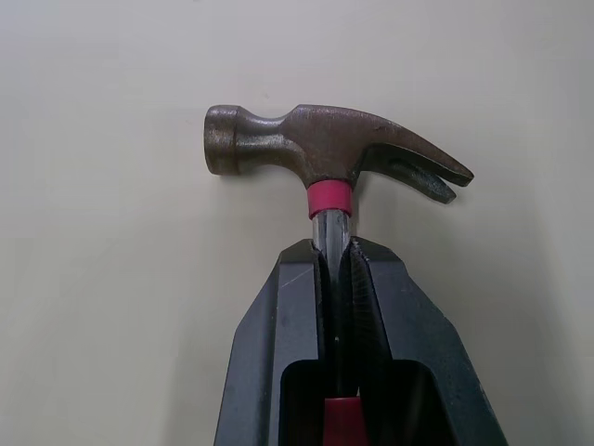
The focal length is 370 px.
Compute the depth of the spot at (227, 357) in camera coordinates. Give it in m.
0.09m
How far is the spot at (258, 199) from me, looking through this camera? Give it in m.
0.11m
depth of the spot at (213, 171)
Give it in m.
0.11m
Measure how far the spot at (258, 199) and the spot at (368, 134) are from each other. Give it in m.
0.04m
